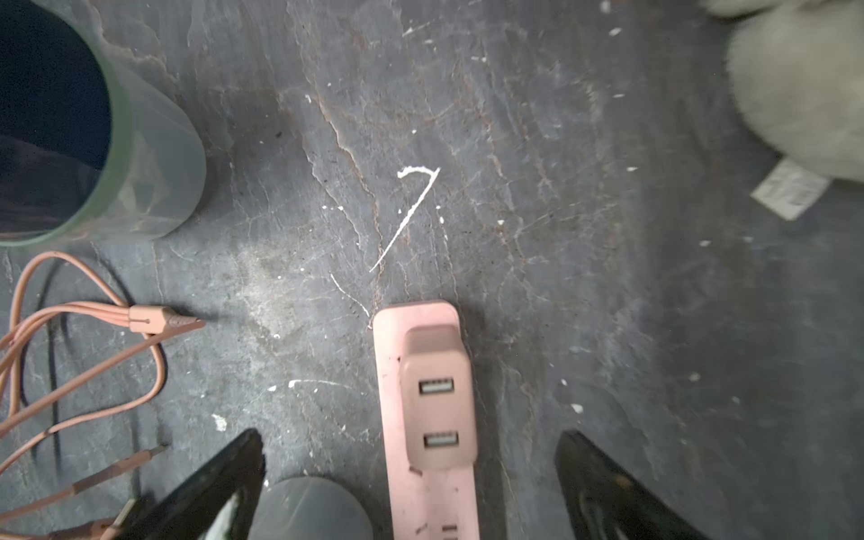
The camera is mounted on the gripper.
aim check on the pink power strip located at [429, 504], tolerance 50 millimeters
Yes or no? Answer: No
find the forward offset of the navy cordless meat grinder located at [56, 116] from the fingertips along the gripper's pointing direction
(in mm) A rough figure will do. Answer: 53
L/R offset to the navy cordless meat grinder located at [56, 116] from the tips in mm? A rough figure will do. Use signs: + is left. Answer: +126
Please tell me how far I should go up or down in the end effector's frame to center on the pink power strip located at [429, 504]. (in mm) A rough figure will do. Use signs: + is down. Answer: +78
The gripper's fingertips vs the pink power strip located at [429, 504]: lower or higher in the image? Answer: Higher
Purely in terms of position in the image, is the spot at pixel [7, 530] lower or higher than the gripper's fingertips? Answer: Lower
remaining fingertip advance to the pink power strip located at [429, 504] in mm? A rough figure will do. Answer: 24
